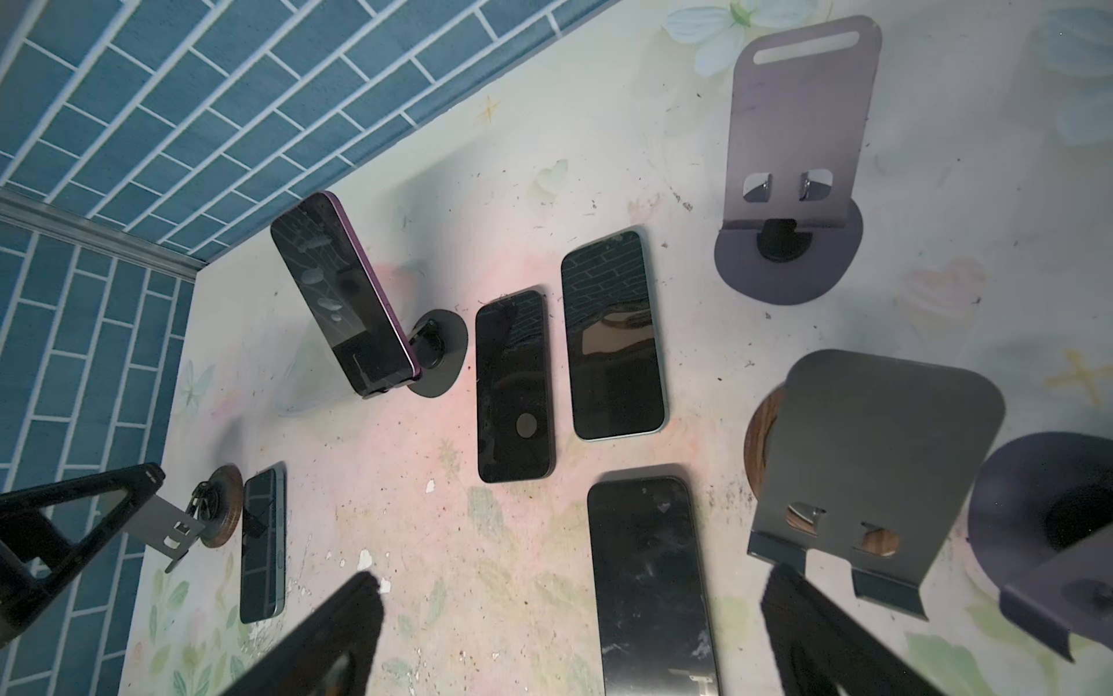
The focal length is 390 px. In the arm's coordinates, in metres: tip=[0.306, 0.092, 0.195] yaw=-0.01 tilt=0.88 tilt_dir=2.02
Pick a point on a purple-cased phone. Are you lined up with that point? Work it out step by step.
Purple-cased phone: pixel (311, 230)
Going straight down, the gripper lands at: (694, 529)
Error right in the image ≈ -0.244 m
Error up in the image ≈ 0.202 m
Image right, in the arm's axes = (cos(yaw), sin(yaw)) = (cos(-0.01), sin(-0.01)) = (1.000, -0.010)
Image up, in the arm's axes = (-sin(yaw), cos(yaw)) = (0.010, 1.000)
Move = error right × image right + error up × image up = -0.244 × (1.000, -0.010) + 0.202 × (0.010, 1.000) = (-0.242, 0.204) m
New position = tip + move = (0.306, 0.092) + (-0.242, 0.204) = (0.064, 0.296) m
Length of the move = √((-0.242)² + 0.204²) = 0.317 m
Lined up (within 0.02 m)? 0.317 ≥ 0.02, so no
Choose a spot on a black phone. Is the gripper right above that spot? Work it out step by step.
Black phone: pixel (512, 346)
Going straight down, the gripper lands at: (694, 529)
Error right in the image ≈ -0.139 m
Error up in the image ≈ 0.134 m
Image right, in the arm's axes = (cos(yaw), sin(yaw)) = (cos(-0.01), sin(-0.01)) = (1.000, -0.010)
Image up, in the arm's axes = (-sin(yaw), cos(yaw)) = (0.010, 1.000)
Move = error right × image right + error up × image up = -0.139 × (1.000, -0.010) + 0.134 × (0.010, 1.000) = (-0.138, 0.135) m
New position = tip + move = (0.306, 0.092) + (-0.138, 0.135) = (0.168, 0.227) m
Length of the move = √((-0.138)² + 0.135²) = 0.193 m
Lined up (within 0.02 m)? 0.193 ≥ 0.02, so no
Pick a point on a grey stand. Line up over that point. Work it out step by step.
Grey stand: pixel (883, 431)
Going straight down, the gripper lands at: (694, 529)
Error right in the image ≈ 0.089 m
Error up in the image ≈ 0.042 m
Image right, in the arm's axes = (cos(yaw), sin(yaw)) = (cos(-0.01), sin(-0.01)) = (1.000, -0.010)
Image up, in the arm's axes = (-sin(yaw), cos(yaw)) = (0.010, 1.000)
Move = error right × image right + error up × image up = 0.089 × (1.000, -0.010) + 0.042 × (0.010, 1.000) = (0.089, 0.041) m
New position = tip + move = (0.306, 0.092) + (0.089, 0.041) = (0.395, 0.133) m
Length of the move = √(0.089² + 0.041²) = 0.098 m
Lined up already (within 0.02 m)? 0.098 ≥ 0.02, so no
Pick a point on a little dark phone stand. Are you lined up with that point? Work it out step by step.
Little dark phone stand: pixel (782, 206)
Going straight down, the gripper lands at: (694, 529)
Error right in the image ≈ 0.070 m
Error up in the image ≈ 0.157 m
Image right, in the arm's axes = (cos(yaw), sin(yaw)) = (cos(-0.01), sin(-0.01)) = (1.000, -0.010)
Image up, in the arm's axes = (-sin(yaw), cos(yaw)) = (0.010, 1.000)
Move = error right × image right + error up × image up = 0.070 × (1.000, -0.010) + 0.157 × (0.010, 1.000) = (0.072, 0.156) m
New position = tip + move = (0.306, 0.092) + (0.072, 0.156) = (0.378, 0.248) m
Length of the move = √(0.072² + 0.156²) = 0.172 m
Lined up (within 0.02 m)? 0.172 ≥ 0.02, so no
